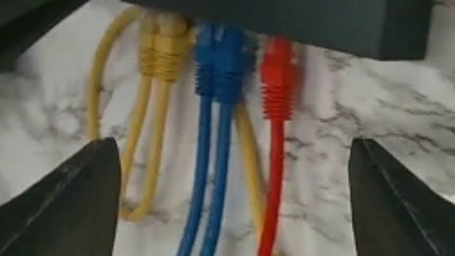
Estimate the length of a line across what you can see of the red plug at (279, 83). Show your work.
True span ≈ 3.1 cm
Edge pixels: (279, 38), (279, 119)
Apparent span = 119 - 38 = 81 px
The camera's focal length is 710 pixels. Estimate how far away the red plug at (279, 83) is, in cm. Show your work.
Distance from the camera = focal length × true span / apparent span = 710 × 3.1 / 81 = 27.2 cm
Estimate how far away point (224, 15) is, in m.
0.278
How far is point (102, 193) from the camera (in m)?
0.130
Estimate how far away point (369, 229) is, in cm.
12.4
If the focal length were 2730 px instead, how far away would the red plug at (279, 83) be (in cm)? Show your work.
Distance from the camera = focal length × true span / apparent span = 2730 × 3.1 / 81 = 104.5 cm
